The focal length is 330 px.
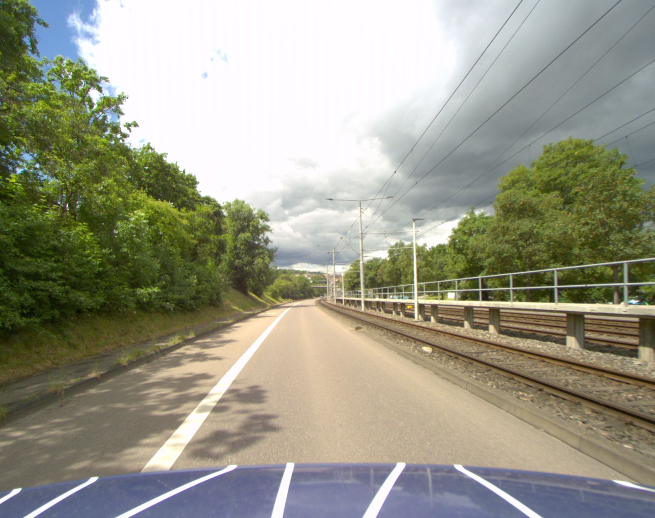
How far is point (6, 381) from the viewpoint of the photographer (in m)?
5.12

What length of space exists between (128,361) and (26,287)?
2.75 m

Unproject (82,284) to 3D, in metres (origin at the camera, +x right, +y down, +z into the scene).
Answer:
(-7.19, 0.71, 8.81)

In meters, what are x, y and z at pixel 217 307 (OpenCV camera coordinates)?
(-8.67, 3.79, 24.47)

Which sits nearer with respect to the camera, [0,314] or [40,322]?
[0,314]

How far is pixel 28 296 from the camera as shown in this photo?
274 inches

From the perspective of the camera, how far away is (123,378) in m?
6.27

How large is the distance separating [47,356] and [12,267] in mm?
2129

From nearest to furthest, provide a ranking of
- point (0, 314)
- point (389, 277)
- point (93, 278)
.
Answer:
point (0, 314) → point (93, 278) → point (389, 277)

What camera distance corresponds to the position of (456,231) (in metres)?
35.6

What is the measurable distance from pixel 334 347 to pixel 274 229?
43383 millimetres

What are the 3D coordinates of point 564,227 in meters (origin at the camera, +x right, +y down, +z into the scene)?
(13.72, -1.66, 21.40)

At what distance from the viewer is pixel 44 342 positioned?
6.62 m

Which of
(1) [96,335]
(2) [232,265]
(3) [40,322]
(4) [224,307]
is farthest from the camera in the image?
(2) [232,265]

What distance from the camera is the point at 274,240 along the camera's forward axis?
4949 centimetres

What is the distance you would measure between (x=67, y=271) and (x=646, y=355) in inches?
511

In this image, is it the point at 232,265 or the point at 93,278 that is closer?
the point at 93,278

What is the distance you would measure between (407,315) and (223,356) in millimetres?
15950

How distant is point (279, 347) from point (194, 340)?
11.0ft

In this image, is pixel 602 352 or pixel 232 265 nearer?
pixel 602 352

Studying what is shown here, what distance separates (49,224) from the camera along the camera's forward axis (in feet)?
26.7

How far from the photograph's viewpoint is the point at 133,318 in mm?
11880

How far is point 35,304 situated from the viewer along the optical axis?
647 cm
